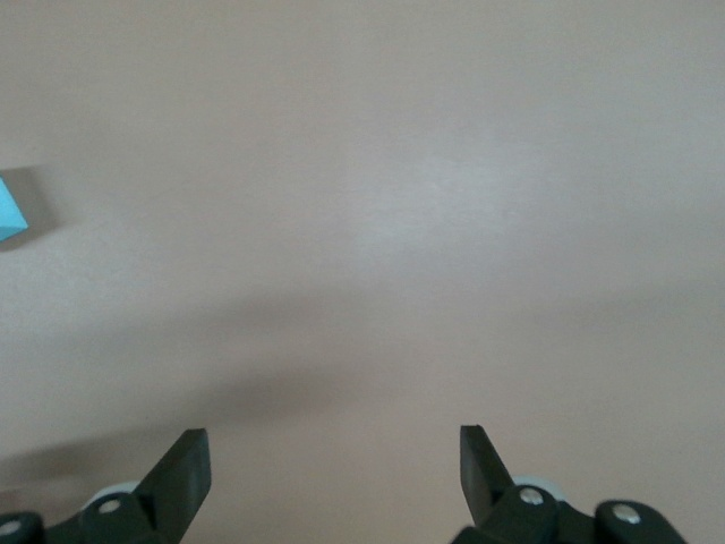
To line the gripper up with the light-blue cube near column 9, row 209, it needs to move 31.7 cm left.
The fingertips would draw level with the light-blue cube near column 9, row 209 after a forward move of 25.4 cm.
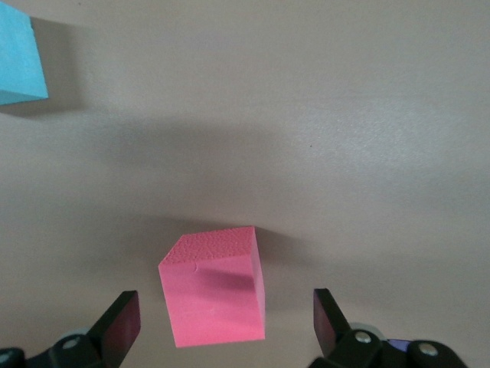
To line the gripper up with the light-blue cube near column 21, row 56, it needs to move 14.9 cm left.
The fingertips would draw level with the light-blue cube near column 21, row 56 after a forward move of 6.4 cm.
